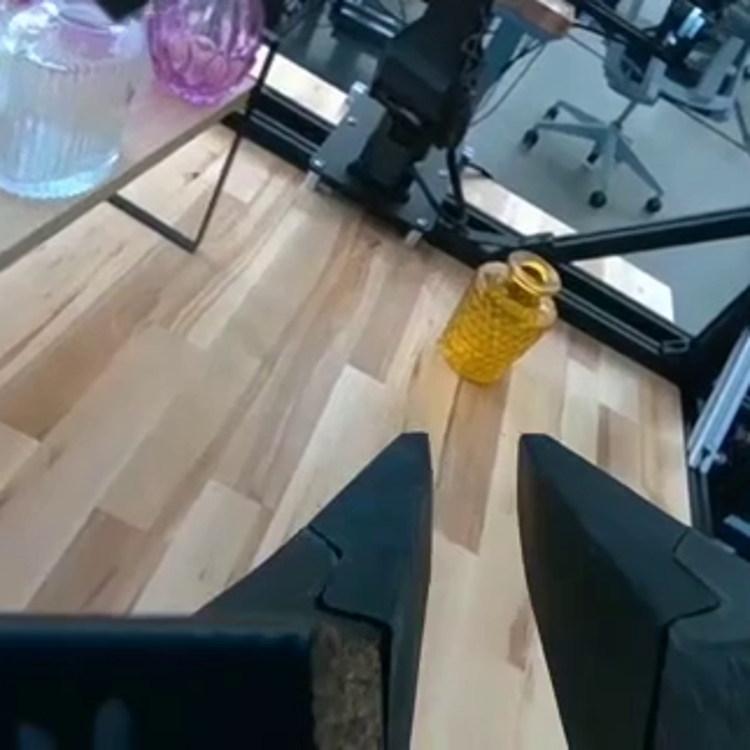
- Which would survive longer if the image were gradually cropped from the left: the ribbed pink vase at (206, 26) or the yellow vase at (499, 322)?
- the yellow vase
- Tapping the yellow vase at (499, 322) on its left side as the camera sees it: will that move the yellow vase at (499, 322) away from the ribbed pink vase at (206, 26)?
- yes
- Would a depth camera at this viewpoint give the yellow vase at (499, 322) a lesser depth reading than the ribbed pink vase at (206, 26)?
- no
